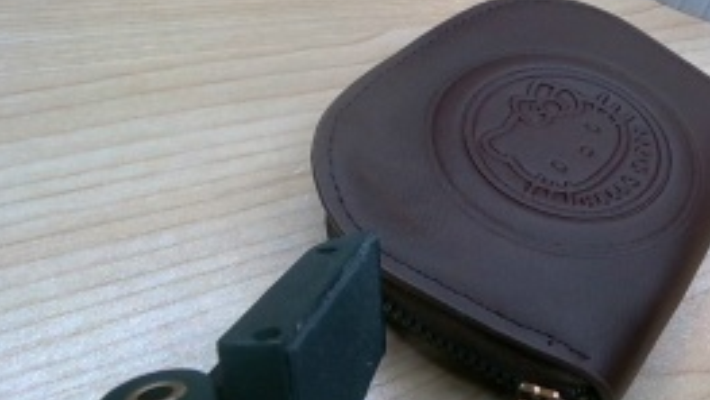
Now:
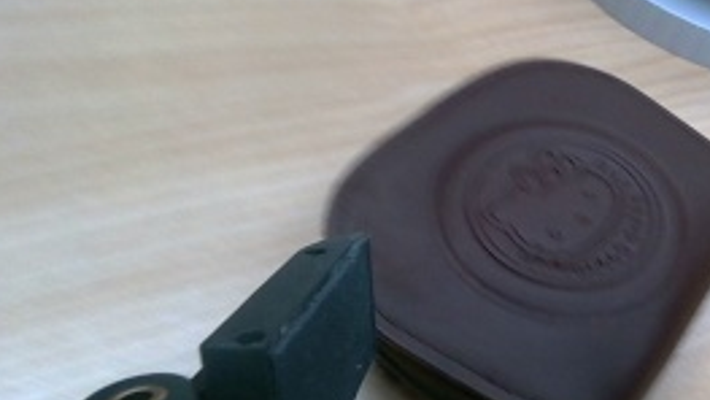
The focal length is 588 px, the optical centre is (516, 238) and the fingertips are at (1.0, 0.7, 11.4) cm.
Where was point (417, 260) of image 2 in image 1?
[415, 192]
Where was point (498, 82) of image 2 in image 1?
[490, 15]
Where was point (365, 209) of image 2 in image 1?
[357, 142]
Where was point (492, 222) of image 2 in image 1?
[493, 154]
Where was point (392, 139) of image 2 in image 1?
[382, 72]
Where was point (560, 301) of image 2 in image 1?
[569, 233]
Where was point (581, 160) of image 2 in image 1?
[583, 94]
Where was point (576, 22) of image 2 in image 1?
out of view
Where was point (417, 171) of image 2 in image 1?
[410, 104]
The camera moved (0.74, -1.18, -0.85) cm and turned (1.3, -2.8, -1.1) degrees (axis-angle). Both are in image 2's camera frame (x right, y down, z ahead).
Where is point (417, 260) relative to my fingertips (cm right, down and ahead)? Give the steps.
Match in image 1: (415, 192)
Lens distortion: small
Without the rotation = (415, 192) rotated by (-1.3, 2.8, 1.1) degrees = (445, 204)
Disparity in y = 204 - 260 = -56 px
Pixels from centre = 204 - 238 = -34 px
Depth = (focal length * move down - pixels from centre * move ahead) / disparity = (588 * (-1.18) - (-34) * (-0.85)) / (-56) = (-693.84 - 28.9) / (-56) = -722.74 / (-56) = 12.9 cm
Right of the camera = (x - centre x) * depth / focal length = (417 - 516) * 12.9 / 588 = -2.2 cm
Down from the camera = (y - centre y) * depth / focal length = (260 - 238) * 12.9 / 588 = 0.5 cm
Offset = (right, down, depth) - fingertips = (-2.2, 0.5, 12.9) - (1.0, 0.7, 11.4) = (-3.2, -0.2, 1.5) cm
Between the fingers? no
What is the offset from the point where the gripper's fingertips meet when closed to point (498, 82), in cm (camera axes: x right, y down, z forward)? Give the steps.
Match in image 1: (490, 15)
Lens distortion: small
Without the rotation = (490, 15) rotated by (-1.3, 2.8, 1.1) degrees = (523, 30)
Disparity in y = 30 - 82 = -52 px
Pixels from centre = 30 - 238 = -208 px
Depth = (focal length * move down - pixels from centre * move ahead) / disparity = (588 * (-1.18) - (-208) * (-0.85)) / (-52) = (-693.84 - 176.8) / (-52) = -870.64 / (-52) = 16.7 cm
Right of the camera = (x - centre x) * depth / focal length = (498 - 516) * 16.7 / 588 = -0.5 cm
Down from the camera = (y - centre y) * depth / focal length = (82 - 238) * 16.7 / 588 = -4.4 cm
Offset = (right, down, depth) - fingertips = (-0.5, -4.4, 16.7) - (1.0, 0.7, 11.4) = (-1.5, -5.1, 5.3) cm
Between the fingers? no
